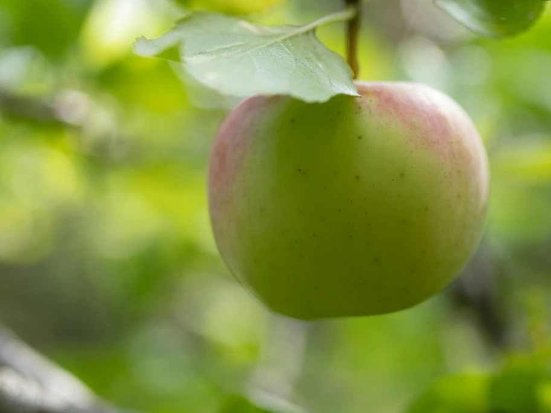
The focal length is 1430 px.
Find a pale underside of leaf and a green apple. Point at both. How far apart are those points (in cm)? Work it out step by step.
Pale underside of leaf: pixel (255, 59), depth ~ 32.9 cm
Green apple: pixel (348, 200), depth ~ 35.3 cm
Difference across the image ~ 4.1 cm
Depth difference = 35.3 - 32.9 = 2.4 cm
Total distance = sqrt(difference across the image**2 + depth difference**2) = sqrt(4.1**2 + 2.4**2) = 4.8 cm
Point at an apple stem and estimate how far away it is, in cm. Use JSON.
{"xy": [353, 3], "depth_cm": 40.2}
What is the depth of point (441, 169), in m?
0.364
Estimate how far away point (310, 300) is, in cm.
36.2
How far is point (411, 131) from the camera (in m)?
0.363
